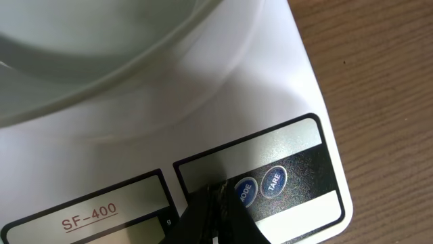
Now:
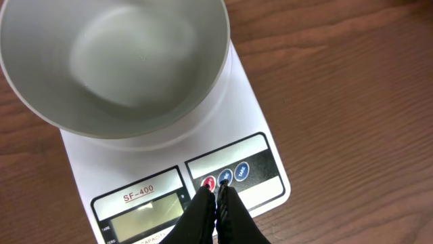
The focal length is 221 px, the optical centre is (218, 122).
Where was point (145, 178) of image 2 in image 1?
[102, 191]
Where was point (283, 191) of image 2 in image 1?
[341, 215]
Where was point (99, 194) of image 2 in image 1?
[18, 217]
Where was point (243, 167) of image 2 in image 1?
[277, 175]
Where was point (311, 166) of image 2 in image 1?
[381, 170]
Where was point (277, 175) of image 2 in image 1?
[334, 188]
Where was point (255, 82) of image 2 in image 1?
[298, 27]
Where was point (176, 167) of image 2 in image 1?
[158, 172]
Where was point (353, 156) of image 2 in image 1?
out of view
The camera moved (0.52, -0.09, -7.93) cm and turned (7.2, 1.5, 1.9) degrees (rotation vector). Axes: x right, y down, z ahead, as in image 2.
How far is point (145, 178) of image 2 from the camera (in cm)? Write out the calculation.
In image 1: (102, 191)
Lens distortion: small
Corrected for the turn = (102, 191) rotated by (-7.2, -1.5, -1.9) degrees = (91, 228)
Parallax in x = 91 - 145 = -54 px
Pixels from centre = 91 - 218 = -127 px
Depth = (focal length * move right - pixels from centre * move ahead) / parallax = (221 * 0.52 - (-127) * (-7.93)) / (-54) = (114.92 - 1007.11) / (-54) = -892.19 / (-54) = 16.5 cm
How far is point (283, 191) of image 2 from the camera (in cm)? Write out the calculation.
In image 1: (341, 215)
Lens distortion: small
Corrected for the turn = (341, 215) rotated by (-7.2, -1.5, -1.9) degrees = (345, 244)
Parallax in x = 345 - 283 = 62 px
Pixels from centre = 345 - 218 = 127 px
Depth = (focal length * move right - pixels from centre * move ahead) / parallax = (221 * 0.52 - 127 * (-7.93)) / 62 = (114.92 - (-1007.11)) / 62 = 1122.03 / 62 = 18.1 cm
